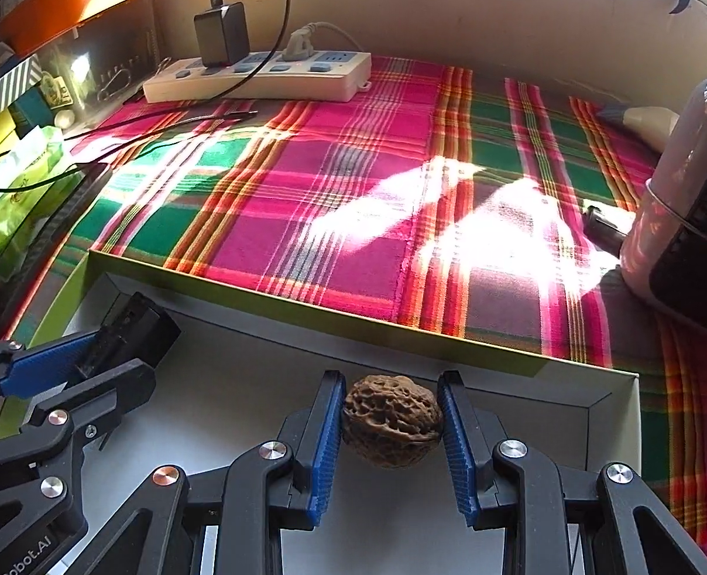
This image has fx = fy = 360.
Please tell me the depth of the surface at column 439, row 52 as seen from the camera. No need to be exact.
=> 36 centimeters
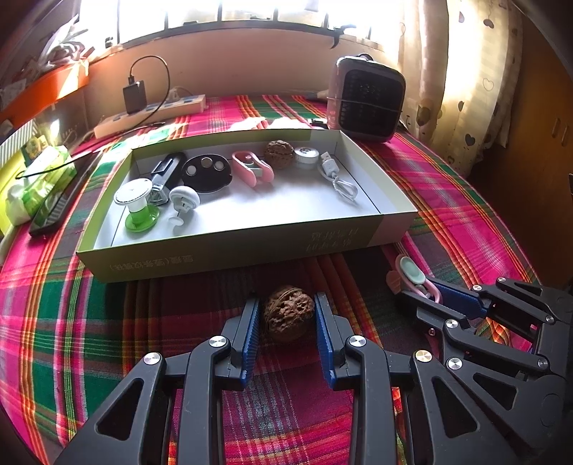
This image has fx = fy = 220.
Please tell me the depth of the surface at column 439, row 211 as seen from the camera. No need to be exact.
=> 21 centimeters
